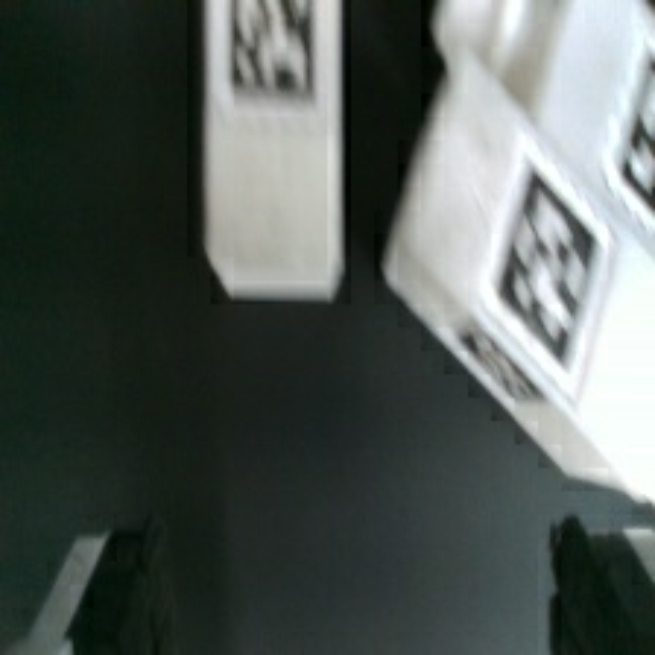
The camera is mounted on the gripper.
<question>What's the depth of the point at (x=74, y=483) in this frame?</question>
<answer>Somewhere near 0.13 m.</answer>
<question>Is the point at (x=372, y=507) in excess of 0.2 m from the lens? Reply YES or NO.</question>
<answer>NO.</answer>
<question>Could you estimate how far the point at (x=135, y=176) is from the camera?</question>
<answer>About 0.13 m.</answer>
